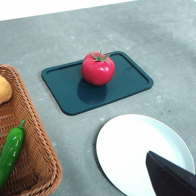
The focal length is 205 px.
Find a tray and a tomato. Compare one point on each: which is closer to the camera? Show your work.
Tray: pixel (121, 86), depth ≈ 53.6 cm
Tomato: pixel (98, 69), depth ≈ 47.9 cm
Comparison: 47.9 < 53.6
Closer: tomato
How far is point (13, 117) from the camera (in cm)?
42.6
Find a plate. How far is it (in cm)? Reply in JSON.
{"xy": [140, 153], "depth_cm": 41.0}
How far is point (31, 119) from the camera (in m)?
0.368
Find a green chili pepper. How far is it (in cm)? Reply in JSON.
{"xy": [7, 157], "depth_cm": 33.8}
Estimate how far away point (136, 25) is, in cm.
77.1
